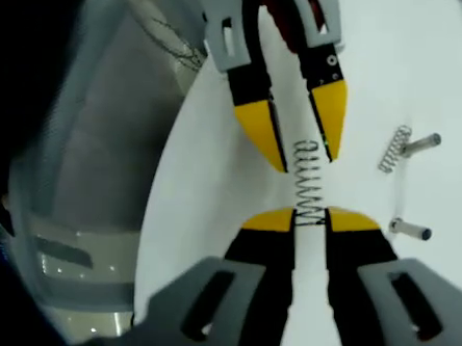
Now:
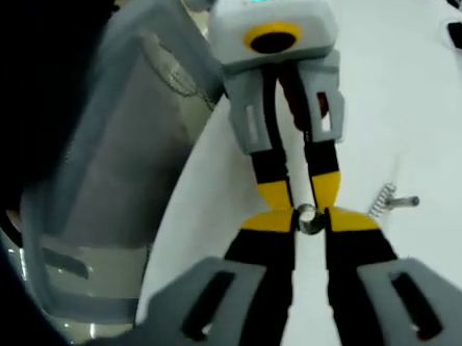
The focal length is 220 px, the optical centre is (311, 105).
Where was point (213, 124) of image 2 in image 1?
[203, 75]
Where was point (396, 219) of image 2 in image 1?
[413, 170]
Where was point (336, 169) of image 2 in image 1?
[334, 84]
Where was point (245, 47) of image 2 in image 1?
out of view
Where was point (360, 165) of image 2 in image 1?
[367, 108]
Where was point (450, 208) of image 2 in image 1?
out of view
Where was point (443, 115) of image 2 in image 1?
[453, 59]
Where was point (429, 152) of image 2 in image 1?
[442, 95]
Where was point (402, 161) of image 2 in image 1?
[414, 104]
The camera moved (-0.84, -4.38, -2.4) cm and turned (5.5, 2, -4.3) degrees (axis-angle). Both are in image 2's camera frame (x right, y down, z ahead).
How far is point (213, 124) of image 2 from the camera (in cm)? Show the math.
In image 1: (203, 75)
Lens distortion: too large to triangulate
Estimated depth: about 25.2 cm
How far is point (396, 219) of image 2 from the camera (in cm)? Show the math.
In image 1: (413, 170)
Lens distortion: too large to triangulate
Estimated depth: about 23.3 cm
